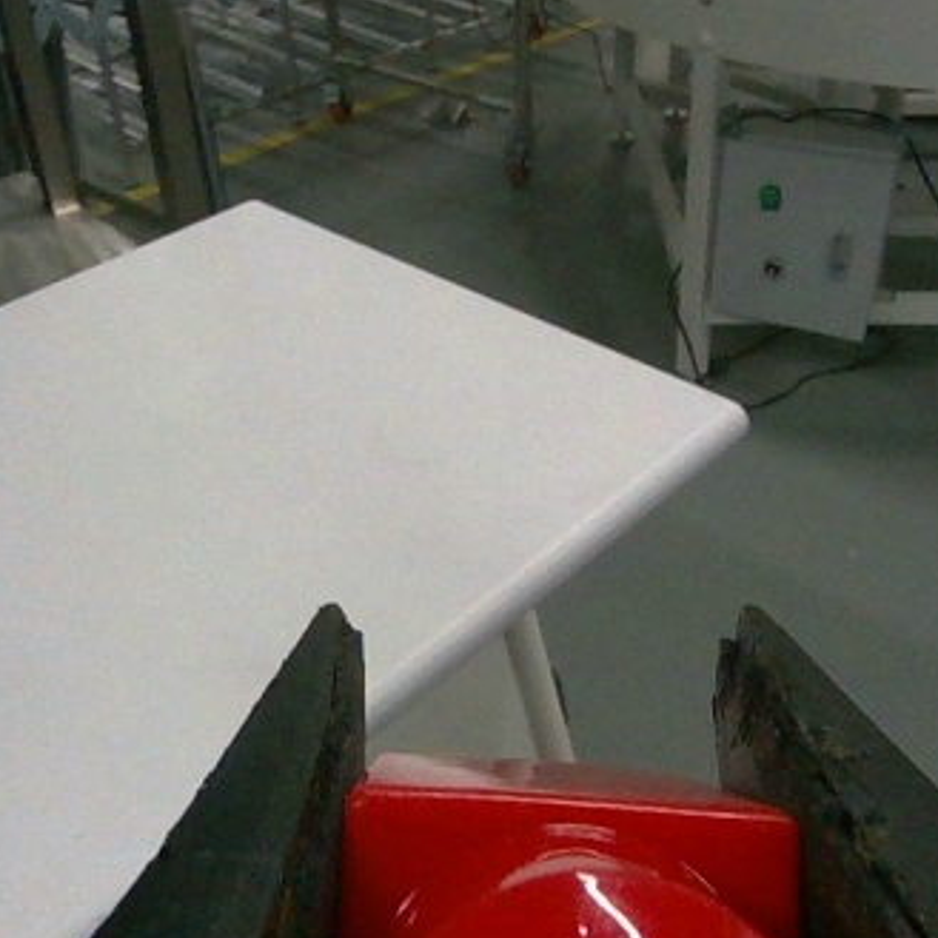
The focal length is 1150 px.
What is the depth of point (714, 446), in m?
0.652
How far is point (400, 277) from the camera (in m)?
0.835
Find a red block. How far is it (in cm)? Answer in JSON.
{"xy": [520, 890], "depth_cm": 7.0}
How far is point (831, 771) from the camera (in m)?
0.077
